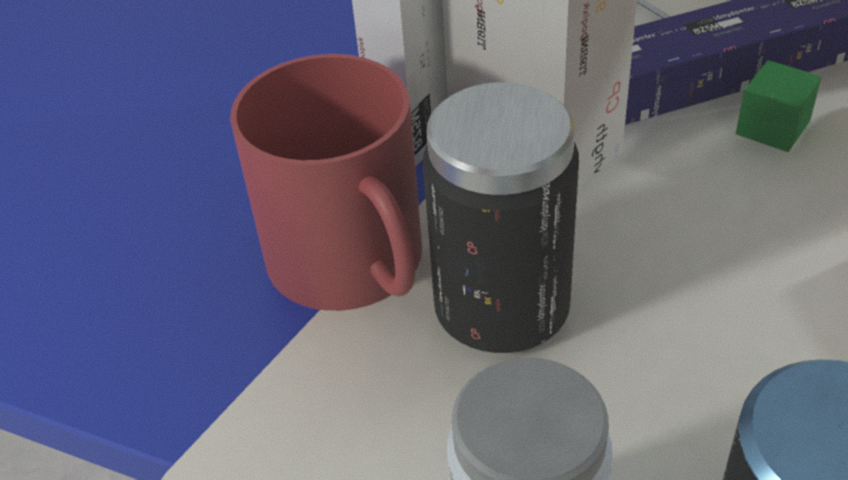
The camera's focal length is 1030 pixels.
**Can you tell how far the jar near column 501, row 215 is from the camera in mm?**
~459 millimetres

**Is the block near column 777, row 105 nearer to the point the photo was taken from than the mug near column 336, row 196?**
no

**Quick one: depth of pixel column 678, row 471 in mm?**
~480 millimetres

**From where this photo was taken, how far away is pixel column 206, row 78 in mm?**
~727 millimetres

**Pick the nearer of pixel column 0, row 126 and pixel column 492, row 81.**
pixel column 492, row 81

